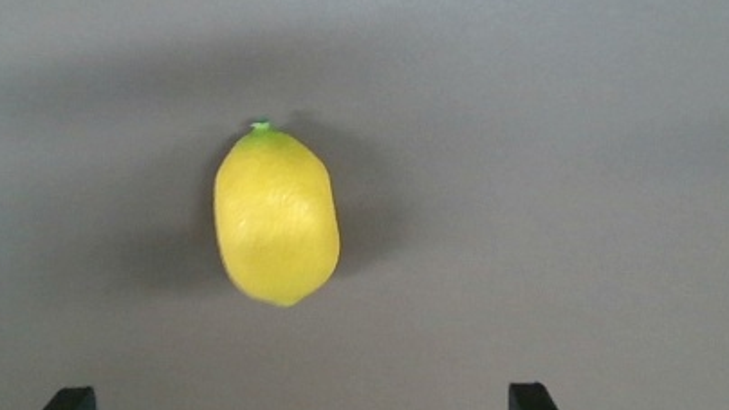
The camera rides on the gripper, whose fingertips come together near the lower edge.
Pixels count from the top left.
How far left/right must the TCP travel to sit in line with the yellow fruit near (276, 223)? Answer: 0.9 inches left
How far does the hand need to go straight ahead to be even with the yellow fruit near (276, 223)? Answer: 6.6 inches
